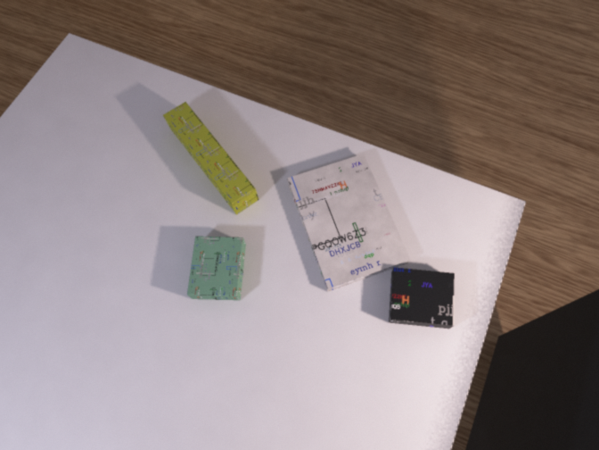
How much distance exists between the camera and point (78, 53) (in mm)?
863

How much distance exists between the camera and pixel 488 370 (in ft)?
4.54

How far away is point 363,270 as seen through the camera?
0.67 meters

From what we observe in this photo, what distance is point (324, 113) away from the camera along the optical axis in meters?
1.76

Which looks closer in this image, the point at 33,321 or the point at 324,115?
the point at 33,321

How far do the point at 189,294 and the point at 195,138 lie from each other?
238mm

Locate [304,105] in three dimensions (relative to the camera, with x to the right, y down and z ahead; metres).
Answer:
(0.019, -0.446, 1.779)

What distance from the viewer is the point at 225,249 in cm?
68.0

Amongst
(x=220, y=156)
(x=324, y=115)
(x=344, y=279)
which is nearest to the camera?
(x=344, y=279)

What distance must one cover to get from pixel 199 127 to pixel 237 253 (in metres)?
0.21

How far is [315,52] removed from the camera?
1870 mm

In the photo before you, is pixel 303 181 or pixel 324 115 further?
pixel 324 115

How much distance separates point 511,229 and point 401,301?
213mm

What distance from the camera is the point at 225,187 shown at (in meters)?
0.70

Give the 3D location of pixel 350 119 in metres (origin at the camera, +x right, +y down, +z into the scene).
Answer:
(0.190, -0.391, 1.746)

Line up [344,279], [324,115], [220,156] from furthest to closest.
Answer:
1. [324,115]
2. [220,156]
3. [344,279]

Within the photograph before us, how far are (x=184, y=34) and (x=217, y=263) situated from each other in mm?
1544

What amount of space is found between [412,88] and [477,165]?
0.39m

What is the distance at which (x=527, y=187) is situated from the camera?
1.60 meters

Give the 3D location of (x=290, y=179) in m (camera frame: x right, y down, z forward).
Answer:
(-0.014, -0.069, 0.728)

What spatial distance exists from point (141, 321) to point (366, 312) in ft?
1.03

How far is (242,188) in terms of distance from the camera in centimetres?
69.9
